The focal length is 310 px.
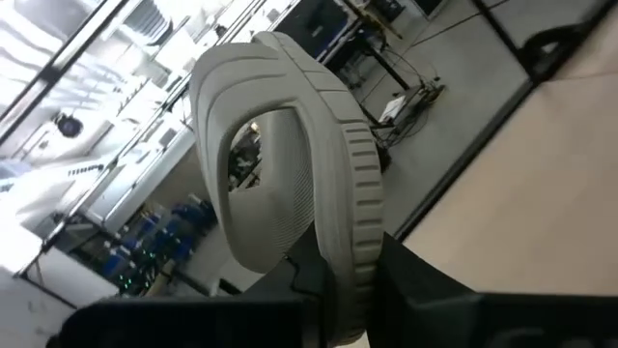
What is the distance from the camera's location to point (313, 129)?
0.092m

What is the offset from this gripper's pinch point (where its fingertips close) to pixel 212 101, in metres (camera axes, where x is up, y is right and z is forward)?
(0.046, -0.046, 0.003)

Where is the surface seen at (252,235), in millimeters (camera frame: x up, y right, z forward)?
(-28, -28, 148)

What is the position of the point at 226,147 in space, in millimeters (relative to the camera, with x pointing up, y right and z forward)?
(10, -29, 107)

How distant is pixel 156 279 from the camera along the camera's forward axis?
10.139 feet

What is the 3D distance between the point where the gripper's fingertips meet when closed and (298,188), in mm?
40

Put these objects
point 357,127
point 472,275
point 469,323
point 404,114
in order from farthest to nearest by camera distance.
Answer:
point 404,114, point 472,275, point 357,127, point 469,323

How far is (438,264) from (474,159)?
17.2 centimetres

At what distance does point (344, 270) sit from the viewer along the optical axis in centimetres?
7.7

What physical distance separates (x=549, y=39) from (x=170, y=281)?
369.2cm

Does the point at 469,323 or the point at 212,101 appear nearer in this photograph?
the point at 469,323

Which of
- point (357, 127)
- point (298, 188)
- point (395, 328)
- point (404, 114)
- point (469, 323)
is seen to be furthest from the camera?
point (404, 114)

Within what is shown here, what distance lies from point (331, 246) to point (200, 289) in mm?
3875

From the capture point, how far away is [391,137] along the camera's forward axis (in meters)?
3.062

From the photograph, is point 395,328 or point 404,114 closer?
point 395,328

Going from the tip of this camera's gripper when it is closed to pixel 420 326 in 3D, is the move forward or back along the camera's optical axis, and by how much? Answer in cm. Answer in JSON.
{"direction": "back", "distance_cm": 5.5}

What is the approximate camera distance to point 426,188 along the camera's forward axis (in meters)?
2.185

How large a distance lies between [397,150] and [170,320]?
301.4 centimetres

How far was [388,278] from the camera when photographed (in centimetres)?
6.9

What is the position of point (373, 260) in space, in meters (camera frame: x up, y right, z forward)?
(-0.021, 0.015, 0.078)

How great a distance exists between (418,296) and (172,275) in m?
3.720

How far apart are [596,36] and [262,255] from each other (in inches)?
22.40

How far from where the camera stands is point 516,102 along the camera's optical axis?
43.1cm

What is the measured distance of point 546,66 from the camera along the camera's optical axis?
443 mm

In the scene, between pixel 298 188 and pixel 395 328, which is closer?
pixel 395 328

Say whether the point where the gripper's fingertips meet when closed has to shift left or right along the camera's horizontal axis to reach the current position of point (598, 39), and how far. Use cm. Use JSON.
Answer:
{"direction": "right", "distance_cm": 38.9}

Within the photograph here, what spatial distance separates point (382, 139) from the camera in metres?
3.123
